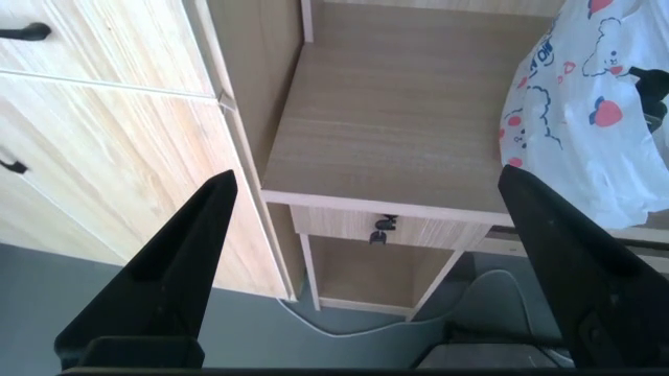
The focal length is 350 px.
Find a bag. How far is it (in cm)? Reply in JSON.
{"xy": [575, 135], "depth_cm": 37.5}
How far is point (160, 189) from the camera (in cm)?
58.1
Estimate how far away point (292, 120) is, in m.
0.524
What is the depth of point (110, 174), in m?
0.570
